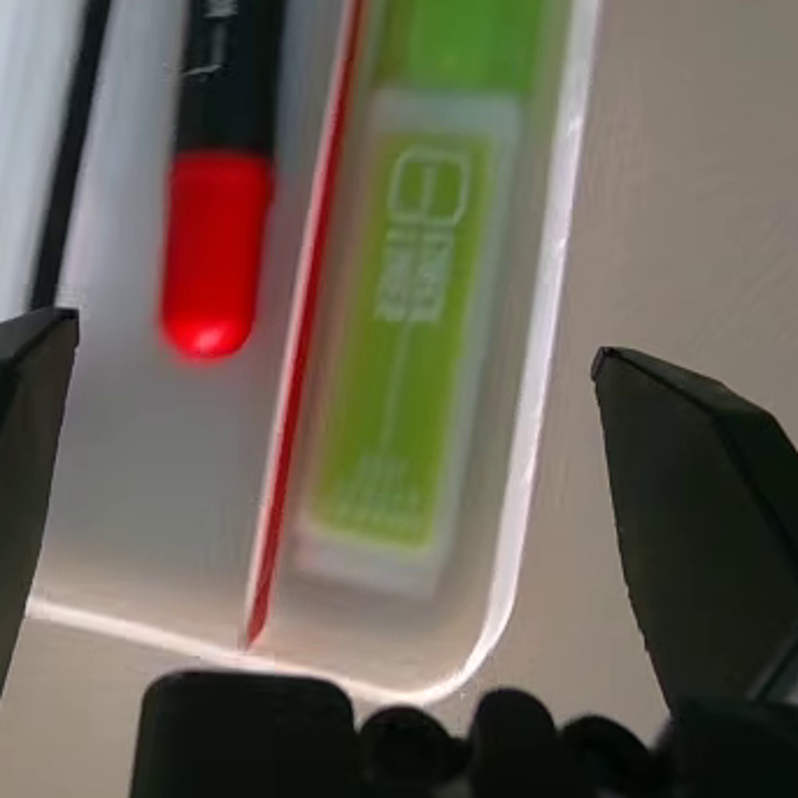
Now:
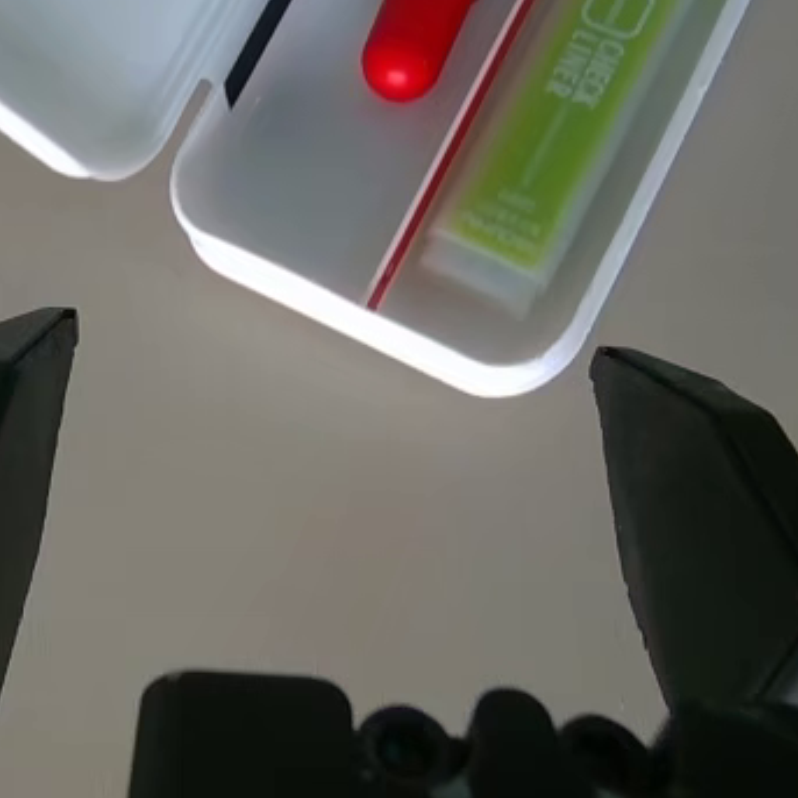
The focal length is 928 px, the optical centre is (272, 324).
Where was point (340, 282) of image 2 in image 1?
[212, 608]
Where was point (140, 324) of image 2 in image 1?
[16, 695]
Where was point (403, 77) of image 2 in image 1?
[212, 338]
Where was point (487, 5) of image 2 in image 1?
[285, 210]
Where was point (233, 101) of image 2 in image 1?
hidden
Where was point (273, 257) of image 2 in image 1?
[131, 593]
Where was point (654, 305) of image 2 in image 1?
[584, 533]
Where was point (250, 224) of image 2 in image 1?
[95, 556]
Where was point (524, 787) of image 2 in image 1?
on the gripper
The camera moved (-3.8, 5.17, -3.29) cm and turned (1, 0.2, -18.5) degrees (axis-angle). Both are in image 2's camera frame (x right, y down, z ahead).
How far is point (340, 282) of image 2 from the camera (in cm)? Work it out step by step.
Match in image 1: (212, 608)
Lens distortion: small
Corrected for the turn = (212, 608) rotated by (-1, -0.2, 18.5) degrees = (118, 591)
Parallax in y = 591 - 282 = 309 px
Pixels from centre = 591 - 324 = 267 px
Depth = (focal length * move down - pixels from centre * move ahead) / parallax = (928 * 5.17 - 267 * (-3.29)) / 309 = (4797.76 - (-878.43)) / 309 = 5676.19 / 309 = 18.4 cm
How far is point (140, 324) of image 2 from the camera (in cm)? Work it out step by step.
Match in image 1: (16, 695)
Lens distortion: small
Corrected for the turn = (16, 695) rotated by (-1, -0.2, 18.5) degrees = (-97, 612)
Parallax in y = 612 - 324 = 288 px
Pixels from centre = 612 - 324 = 288 px
Depth = (focal length * move down - pixels from centre * move ahead) / parallax = (928 * 5.17 - 288 * (-3.29)) / 288 = (4797.76 - (-947.52)) / 288 = 5745.28 / 288 = 19.9 cm
